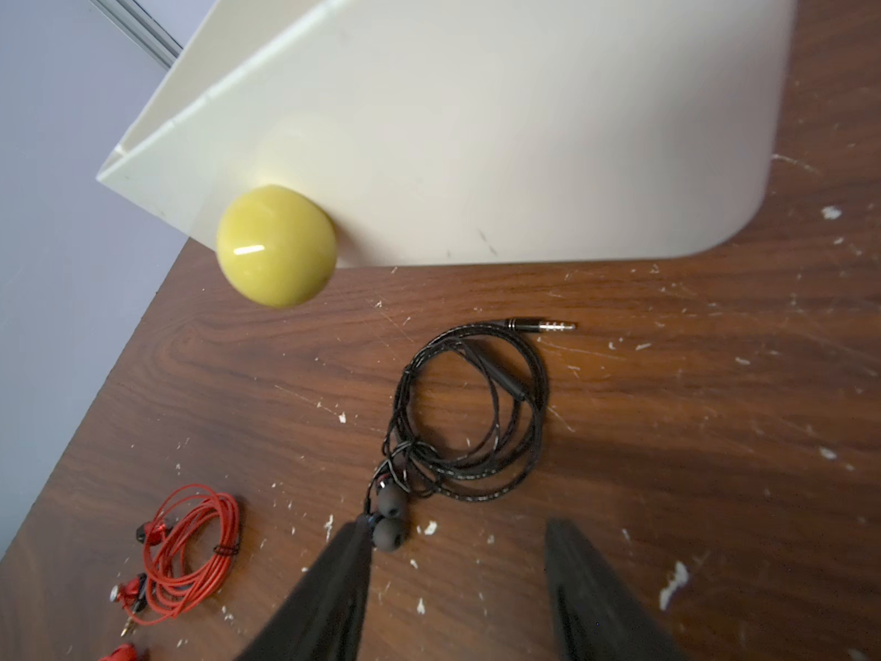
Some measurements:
Forward distance along the tool axis, fingertips to the yellow knob near <276, 242>, in millimeters? No need to be exact.
25
am I lined up on the yellow knob near <276, 242> to within 39 mm
True or false?
False
